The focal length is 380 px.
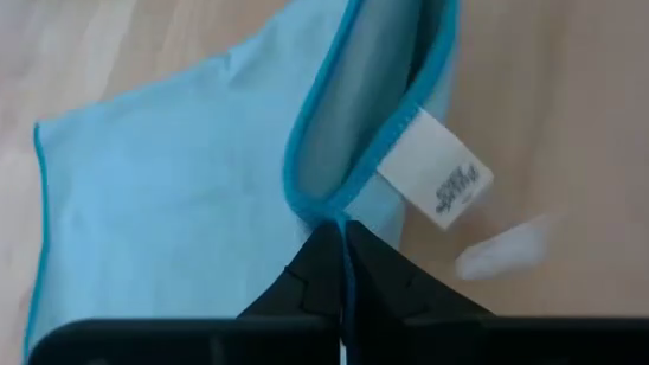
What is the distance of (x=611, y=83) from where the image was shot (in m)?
0.186

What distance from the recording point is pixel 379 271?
75 millimetres

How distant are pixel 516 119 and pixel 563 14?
0.200 ft

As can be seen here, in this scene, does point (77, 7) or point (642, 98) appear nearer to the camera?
point (642, 98)

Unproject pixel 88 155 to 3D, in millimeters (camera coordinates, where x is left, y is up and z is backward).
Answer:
(183, 21, -286)

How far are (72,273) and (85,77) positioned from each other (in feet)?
0.524

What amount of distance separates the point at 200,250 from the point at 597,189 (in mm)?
213

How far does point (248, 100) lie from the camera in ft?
0.820

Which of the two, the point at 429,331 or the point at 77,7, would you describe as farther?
the point at 77,7

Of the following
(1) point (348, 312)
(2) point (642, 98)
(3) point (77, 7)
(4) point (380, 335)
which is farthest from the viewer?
(3) point (77, 7)

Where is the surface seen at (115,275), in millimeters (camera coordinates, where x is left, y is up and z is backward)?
(142, -63, -253)

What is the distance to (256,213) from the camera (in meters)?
0.230

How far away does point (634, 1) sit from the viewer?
191mm

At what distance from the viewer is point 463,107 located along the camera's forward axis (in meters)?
0.205

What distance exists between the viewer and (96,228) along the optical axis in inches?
10.52

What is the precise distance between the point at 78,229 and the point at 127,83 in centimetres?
11.6

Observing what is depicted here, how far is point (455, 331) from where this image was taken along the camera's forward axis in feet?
0.143

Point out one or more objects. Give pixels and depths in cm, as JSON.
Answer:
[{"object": "white care label", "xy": [437, 177], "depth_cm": 14.8}]
